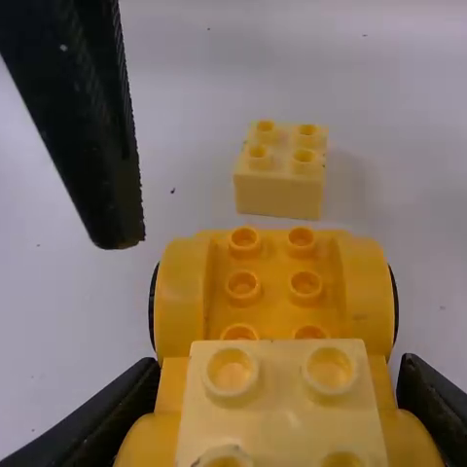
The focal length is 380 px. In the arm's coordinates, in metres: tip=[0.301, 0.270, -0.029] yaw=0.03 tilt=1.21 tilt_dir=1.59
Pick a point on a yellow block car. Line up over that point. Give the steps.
Yellow block car: pixel (274, 297)
Where the gripper would land: (278, 377)
Gap right in the image ≈ -0.002 m
Gap up in the image ≈ 0.016 m
Image right, in the arm's axes = (cos(yaw), sin(yaw)) = (cos(0.03), sin(0.03)) = (1.000, 0.030)
Image up, in the arm's axes = (-sin(yaw), cos(yaw)) = (-0.030, 1.000)
Move = gap right * image right + gap up * image up = -0.002 * (1.000, 0.030) + 0.016 * (-0.030, 1.000) = (-0.002, 0.016) m
New position = tip + move = (0.301, 0.270) + (-0.002, 0.016) = (0.299, 0.286) m
Distance to move = sqrt((-0.002)^2 + 0.016^2) = 0.016 m
Lined up to begin with (within 0.02 m)? 0.016 < 0.02, so yes
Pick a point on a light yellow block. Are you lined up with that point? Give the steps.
Light yellow block: pixel (279, 191)
Where the gripper would land: (278, 377)
Gap right in the image ≈ 0.000 m
Gap up in the image ≈ 0.069 m
Image right, in the arm's axes = (cos(yaw), sin(yaw)) = (cos(0.03), sin(0.03)) = (1.000, 0.030)
Image up, in the arm's axes = (-sin(yaw), cos(yaw)) = (-0.030, 1.000)
Move = gap right * image right + gap up * image up = 0.000 * (1.000, 0.030) + 0.069 * (-0.030, 1.000) = (-0.002, 0.069) m
New position = tip + move = (0.301, 0.270) + (-0.002, 0.069) = (0.299, 0.339) m
Distance to move = sqrt((-0.002)^2 + 0.069^2) = 0.069 m
Lined up (within 0.02 m)? 0.069 >= 0.02, so no
